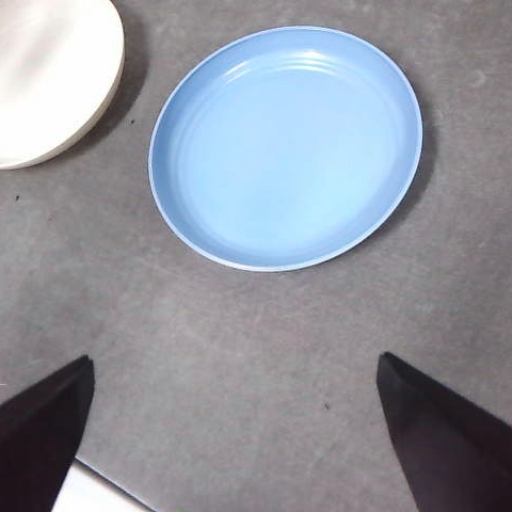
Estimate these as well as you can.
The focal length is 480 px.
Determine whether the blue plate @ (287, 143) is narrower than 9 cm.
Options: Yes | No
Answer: No
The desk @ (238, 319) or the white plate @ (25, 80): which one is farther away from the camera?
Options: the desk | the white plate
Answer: the white plate
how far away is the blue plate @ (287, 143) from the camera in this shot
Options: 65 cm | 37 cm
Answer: 37 cm
